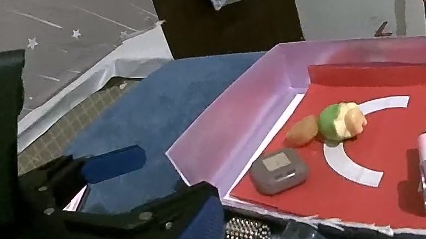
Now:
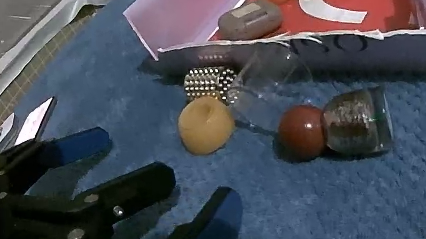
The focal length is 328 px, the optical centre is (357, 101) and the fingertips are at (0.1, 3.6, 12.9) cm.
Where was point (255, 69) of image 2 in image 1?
out of view
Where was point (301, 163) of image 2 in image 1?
out of view
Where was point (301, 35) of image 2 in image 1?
[327, 222]
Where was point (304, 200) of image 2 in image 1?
out of view
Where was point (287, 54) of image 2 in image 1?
[314, 232]
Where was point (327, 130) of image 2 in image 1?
out of view
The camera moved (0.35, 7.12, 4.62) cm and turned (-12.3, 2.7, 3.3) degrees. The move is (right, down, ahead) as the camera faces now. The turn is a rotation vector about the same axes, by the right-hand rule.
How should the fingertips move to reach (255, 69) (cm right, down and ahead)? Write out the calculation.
Match in image 1: out of view, so can't triangulate
Depth by eye ≈ 17.9 cm
Right of the camera ≈ -5.8 cm
Down from the camera ≈ -1.9 cm
From the fingertips = (right, down, depth) - fingertips = (-5.8, -1.9, 17.9) - (0.1, 3.6, 12.9) = (-5.9, -5.5, 5.0) cm
Between the fingers? no
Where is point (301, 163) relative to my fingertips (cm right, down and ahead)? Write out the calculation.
Match in image 1: out of view, so can't triangulate
Depth by eye ≈ 16.5 cm
Right of the camera = (x - centre x) × depth / focal length = (301 - 357) × 16.5 / 328 = -2.8 cm
Down from the camera = (y - centre y) × depth / focal length = (163 - 101) × 16.5 / 328 = 3.1 cm
From the fingertips = (right, down, depth) - fingertips = (-2.8, 3.1, 16.5) - (0.1, 3.6, 12.9) = (-2.9, -0.5, 3.6) cm
Between the fingers? no
